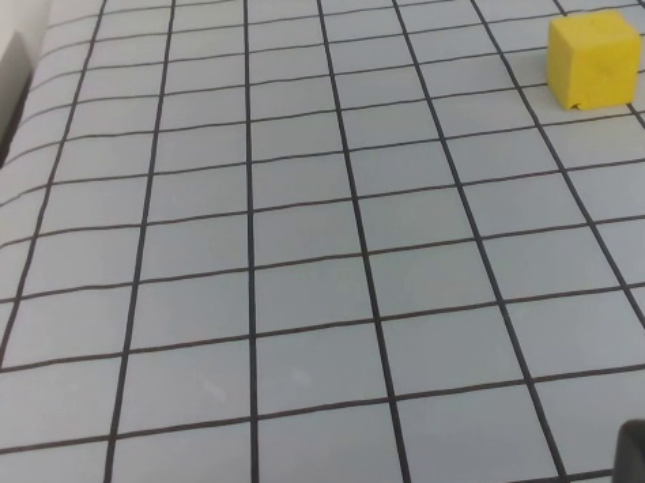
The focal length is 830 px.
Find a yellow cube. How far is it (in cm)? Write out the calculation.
Pixel: (593, 59)
Edges: (593, 11), (593, 109)
Size in pixels = 109 - 11 = 98 px
Real size ≈ 5.2 cm
Distance from the camera = focal length · real size / size in pixels = 830 · 5.2 / 98 = 44.0 cm
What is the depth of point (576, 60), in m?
0.429
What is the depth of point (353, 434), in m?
0.291
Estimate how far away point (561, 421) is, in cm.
29.1
